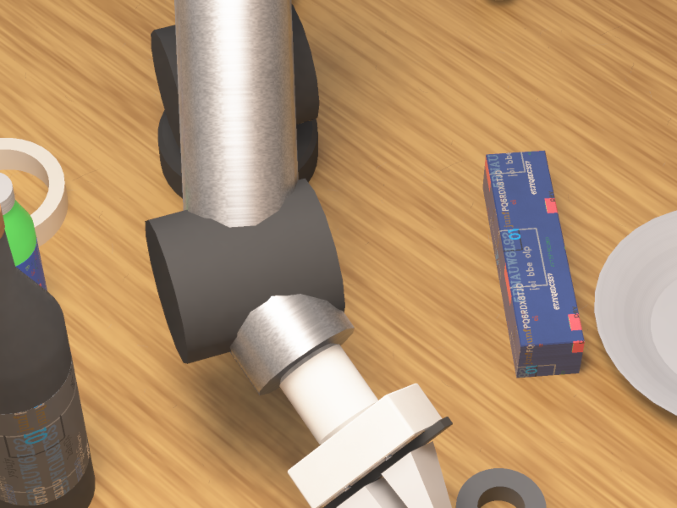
From where this photo was taken, how far away is the box at pixel (532,265)?
1.37 metres
What's the depth to the spot at (567,325)?
1.34 metres
From the viewpoint of this shot, is the spot at (663,355) under 0.6 metres away? (yes/no)
no
How far away does the spot at (305,51) sit from the point where this was shot?
1.38 metres
Between the spot at (180,321) and the spot at (622,198), which is at greater depth?
the spot at (622,198)
How far is the spot at (569,279) from me, looking through this camera?
1.36 metres
depth of the spot at (2,195)
1.27 metres
